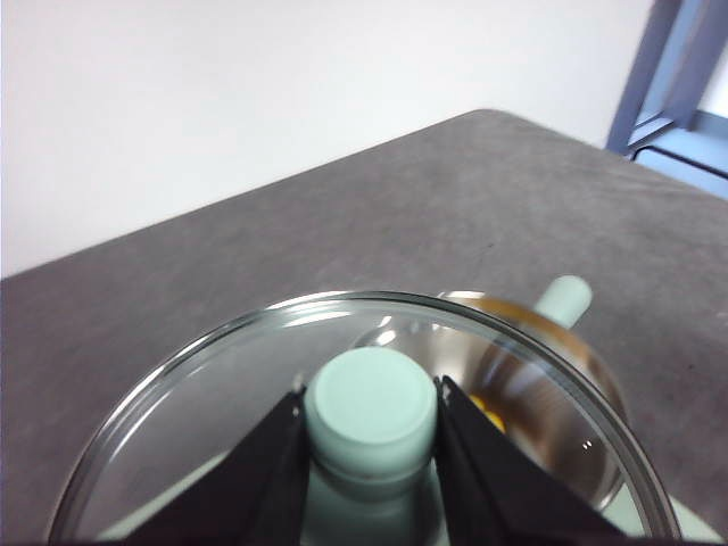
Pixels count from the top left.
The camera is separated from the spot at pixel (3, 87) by 456 mm.
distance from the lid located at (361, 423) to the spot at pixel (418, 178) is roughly 675 mm
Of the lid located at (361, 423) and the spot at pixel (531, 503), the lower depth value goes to the spot at pixel (531, 503).
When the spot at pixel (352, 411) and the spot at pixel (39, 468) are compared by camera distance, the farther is the spot at pixel (39, 468).
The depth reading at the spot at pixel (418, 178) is 750 mm.
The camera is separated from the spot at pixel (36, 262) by 556 mm.
